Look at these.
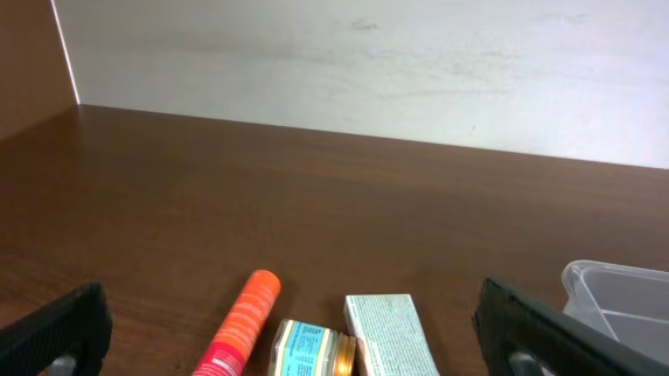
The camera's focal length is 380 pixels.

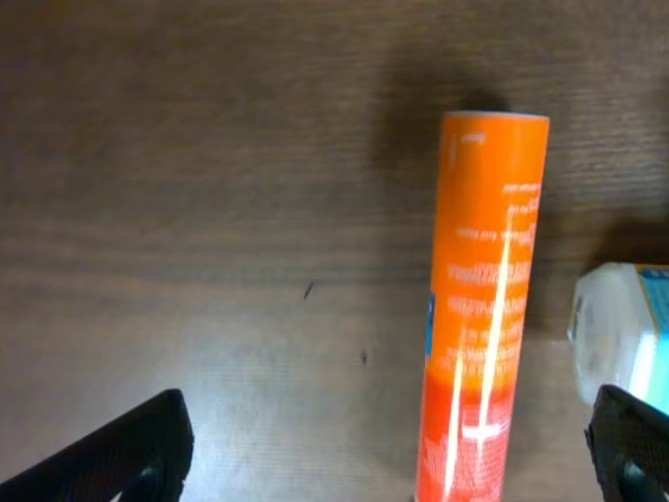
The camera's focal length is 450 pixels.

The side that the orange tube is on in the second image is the right.
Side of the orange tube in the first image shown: left.
